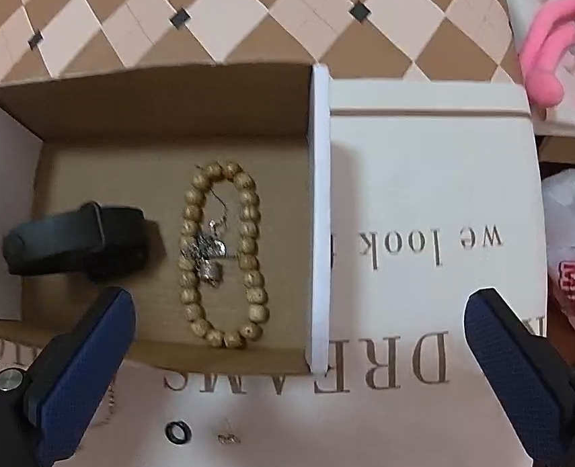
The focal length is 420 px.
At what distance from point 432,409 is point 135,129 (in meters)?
0.224

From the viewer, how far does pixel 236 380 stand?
207mm

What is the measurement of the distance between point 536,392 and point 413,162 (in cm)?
17.1

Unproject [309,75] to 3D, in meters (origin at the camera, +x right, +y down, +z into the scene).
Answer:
(0.009, -0.067, 0.167)

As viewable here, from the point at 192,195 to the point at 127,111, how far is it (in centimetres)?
5.7

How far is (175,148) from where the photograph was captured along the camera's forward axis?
228 millimetres

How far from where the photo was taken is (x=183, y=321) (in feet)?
0.691

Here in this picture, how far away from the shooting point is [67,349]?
0.268 feet

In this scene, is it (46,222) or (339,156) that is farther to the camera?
(339,156)

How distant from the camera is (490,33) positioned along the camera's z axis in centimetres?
23.9

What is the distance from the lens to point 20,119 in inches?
7.83

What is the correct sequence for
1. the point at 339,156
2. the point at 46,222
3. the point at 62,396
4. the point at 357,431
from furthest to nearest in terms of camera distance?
1. the point at 339,156
2. the point at 357,431
3. the point at 46,222
4. the point at 62,396

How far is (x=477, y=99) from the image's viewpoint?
230 millimetres

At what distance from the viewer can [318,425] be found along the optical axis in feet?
0.662

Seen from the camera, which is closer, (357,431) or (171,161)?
(357,431)

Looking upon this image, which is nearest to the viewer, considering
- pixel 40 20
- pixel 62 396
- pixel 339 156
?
pixel 62 396

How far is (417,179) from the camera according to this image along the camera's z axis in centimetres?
22.3

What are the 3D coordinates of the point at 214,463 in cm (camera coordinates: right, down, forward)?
(-3.9, 12.7, 19.9)

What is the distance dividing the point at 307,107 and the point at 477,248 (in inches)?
4.77

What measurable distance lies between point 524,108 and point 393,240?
127mm

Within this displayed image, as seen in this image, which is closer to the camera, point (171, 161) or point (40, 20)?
point (171, 161)

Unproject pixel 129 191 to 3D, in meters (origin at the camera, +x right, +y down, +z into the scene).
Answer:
(-0.091, -0.022, 0.225)

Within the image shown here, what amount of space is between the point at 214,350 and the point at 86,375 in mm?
117
